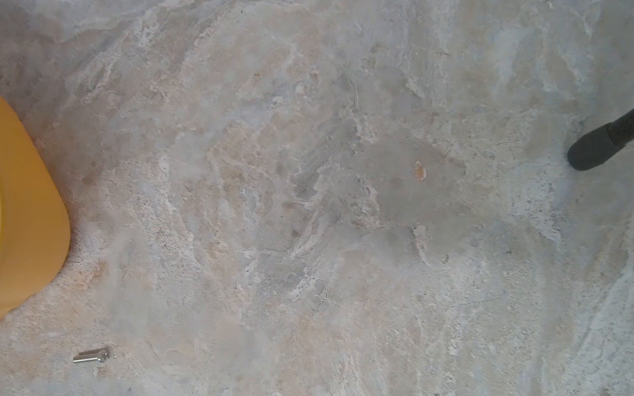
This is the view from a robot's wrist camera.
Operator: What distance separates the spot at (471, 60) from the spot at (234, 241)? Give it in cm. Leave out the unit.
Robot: 19.0
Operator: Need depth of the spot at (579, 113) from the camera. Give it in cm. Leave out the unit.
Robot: 23.3
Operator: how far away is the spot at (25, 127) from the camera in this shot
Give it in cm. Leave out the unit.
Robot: 27.8
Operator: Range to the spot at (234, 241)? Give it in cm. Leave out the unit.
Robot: 24.4
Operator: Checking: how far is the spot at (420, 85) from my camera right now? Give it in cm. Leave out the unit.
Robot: 24.9
